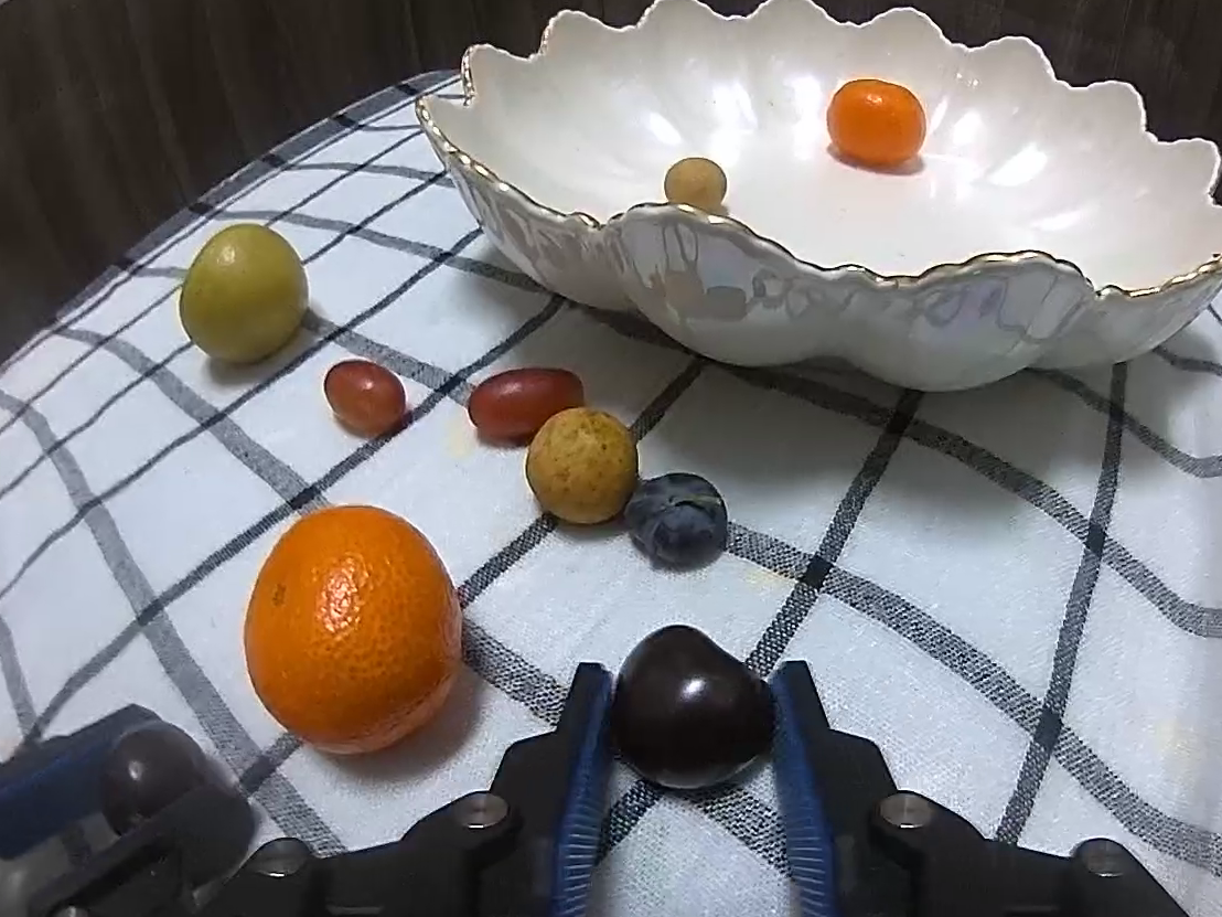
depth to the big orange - 100mm
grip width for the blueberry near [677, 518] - 22mm
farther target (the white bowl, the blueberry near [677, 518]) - The white bowl
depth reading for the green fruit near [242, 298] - 177mm
